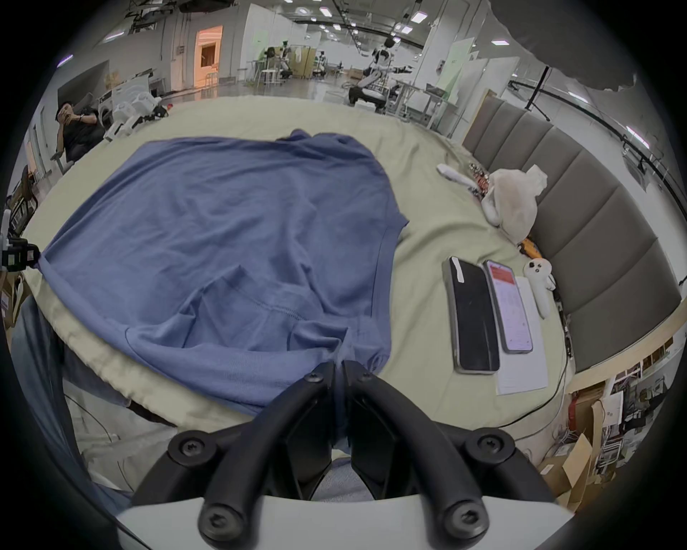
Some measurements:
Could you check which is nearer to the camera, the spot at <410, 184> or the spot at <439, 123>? spot at <410, 184>
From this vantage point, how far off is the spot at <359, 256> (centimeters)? 23.7
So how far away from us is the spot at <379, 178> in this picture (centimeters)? 34.6
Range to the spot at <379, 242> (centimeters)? 25.5
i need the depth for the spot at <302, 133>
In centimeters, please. 35.3
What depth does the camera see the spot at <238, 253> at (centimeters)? 20.3
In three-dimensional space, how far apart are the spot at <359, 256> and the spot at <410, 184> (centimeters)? 24.4
